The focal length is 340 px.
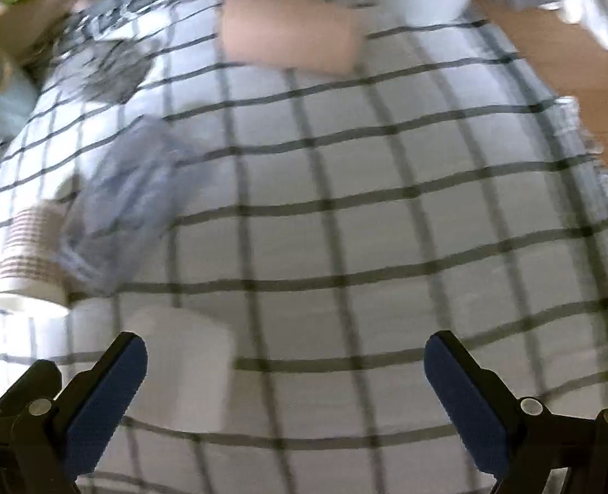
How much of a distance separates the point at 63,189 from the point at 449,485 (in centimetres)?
41.6

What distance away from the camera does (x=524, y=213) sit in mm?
201

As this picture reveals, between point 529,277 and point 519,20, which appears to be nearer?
point 529,277

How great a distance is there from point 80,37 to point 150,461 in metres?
0.530

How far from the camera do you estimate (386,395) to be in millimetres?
188

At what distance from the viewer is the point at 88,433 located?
0.063 meters

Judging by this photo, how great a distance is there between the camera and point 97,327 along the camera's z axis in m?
0.234

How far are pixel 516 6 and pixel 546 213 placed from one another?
252 mm

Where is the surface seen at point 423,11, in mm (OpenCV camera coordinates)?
(116, -219, 249)

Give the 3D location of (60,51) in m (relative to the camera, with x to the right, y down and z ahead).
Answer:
(-0.360, -0.293, 0.347)

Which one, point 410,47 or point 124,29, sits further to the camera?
point 124,29

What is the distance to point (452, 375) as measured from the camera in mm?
89

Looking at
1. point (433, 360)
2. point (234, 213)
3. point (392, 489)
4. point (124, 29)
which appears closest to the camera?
point (433, 360)

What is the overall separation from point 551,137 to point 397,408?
0.764 feet

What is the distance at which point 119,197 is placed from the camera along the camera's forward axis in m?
0.189

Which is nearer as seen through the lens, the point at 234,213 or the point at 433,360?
the point at 433,360

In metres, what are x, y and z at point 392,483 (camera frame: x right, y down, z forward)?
(0.058, 0.149, 0.171)

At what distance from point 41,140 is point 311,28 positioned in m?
0.349

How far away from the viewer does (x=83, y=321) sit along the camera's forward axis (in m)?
0.237

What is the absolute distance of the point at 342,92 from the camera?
0.251 m

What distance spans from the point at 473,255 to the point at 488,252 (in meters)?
0.011

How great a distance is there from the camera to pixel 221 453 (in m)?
0.193

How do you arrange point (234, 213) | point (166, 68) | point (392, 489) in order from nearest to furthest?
point (392, 489)
point (234, 213)
point (166, 68)
